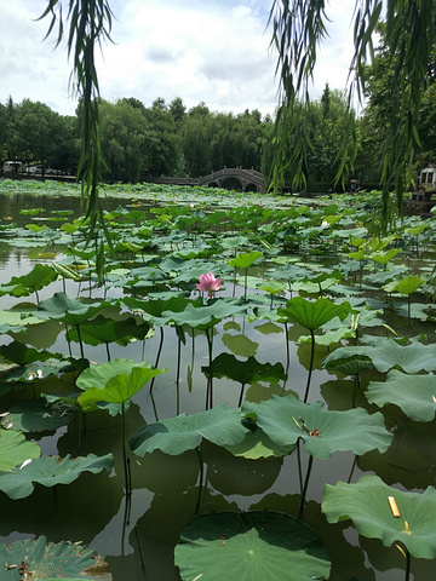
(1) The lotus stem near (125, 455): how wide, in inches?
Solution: Roughly 0.5 inches.
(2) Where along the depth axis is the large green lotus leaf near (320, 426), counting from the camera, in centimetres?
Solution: It's about 213.0 centimetres away.
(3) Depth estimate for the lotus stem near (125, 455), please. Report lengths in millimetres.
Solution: 2219 millimetres.
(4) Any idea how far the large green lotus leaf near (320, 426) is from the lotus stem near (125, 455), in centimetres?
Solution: It's about 66.3 centimetres.
